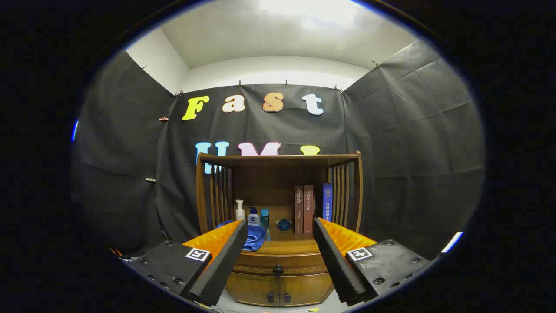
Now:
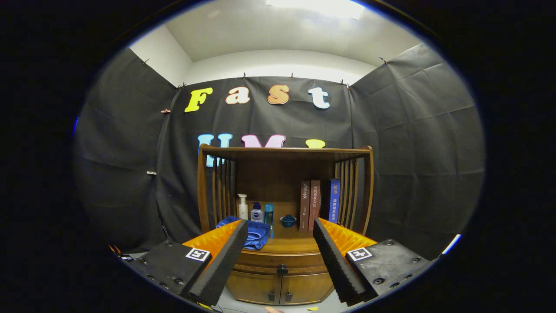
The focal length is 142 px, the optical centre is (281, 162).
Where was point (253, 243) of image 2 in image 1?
[249, 245]
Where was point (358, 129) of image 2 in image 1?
[352, 134]
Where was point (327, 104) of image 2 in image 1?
[321, 110]
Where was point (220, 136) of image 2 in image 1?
[217, 144]
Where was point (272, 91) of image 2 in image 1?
[267, 98]
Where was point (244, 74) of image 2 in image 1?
[239, 82]
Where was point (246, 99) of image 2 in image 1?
[242, 107]
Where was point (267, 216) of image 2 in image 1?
[264, 220]
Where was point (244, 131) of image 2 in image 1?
[241, 139]
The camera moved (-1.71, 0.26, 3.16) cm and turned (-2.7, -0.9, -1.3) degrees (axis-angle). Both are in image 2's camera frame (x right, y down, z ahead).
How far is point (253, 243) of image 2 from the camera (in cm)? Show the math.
Same point in image 1: (249, 245)
Lens distortion: too large to triangulate
Depth ≈ 37.9 cm
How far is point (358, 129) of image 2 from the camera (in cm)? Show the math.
Same point in image 1: (352, 134)
Lens distortion: too large to triangulate
Depth ≈ 108.9 cm
